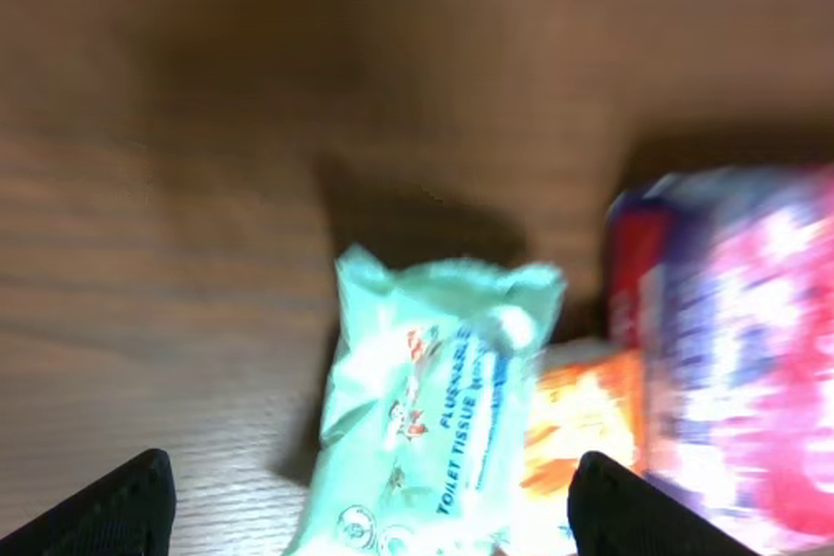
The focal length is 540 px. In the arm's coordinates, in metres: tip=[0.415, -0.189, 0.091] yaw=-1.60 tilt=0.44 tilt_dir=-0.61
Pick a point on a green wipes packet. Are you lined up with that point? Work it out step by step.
Green wipes packet: pixel (448, 322)
Where the gripper would land: (295, 360)
Error right in the picture ≈ 0.038 m
Error up in the picture ≈ 0.020 m
Picture right, in the arm's axes = (cos(yaw), sin(yaw)) = (cos(-1.60), sin(-1.60)) = (-0.029, -1.000)
Picture up, in the arm's axes = (-sin(yaw), cos(yaw)) = (1.000, -0.029)
Move = error right × picture right + error up × picture up = 0.038 × (-0.029, -1.000) + 0.020 × (1.000, -0.029) = (0.019, -0.039) m
New position = tip + move = (0.415, -0.189) + (0.019, -0.039) = (0.434, -0.228) m
Distance to move = √(0.019² + (-0.039)²) = 0.043 m
Lined up (within 0.02 m)? 0.043 ≥ 0.02, so no
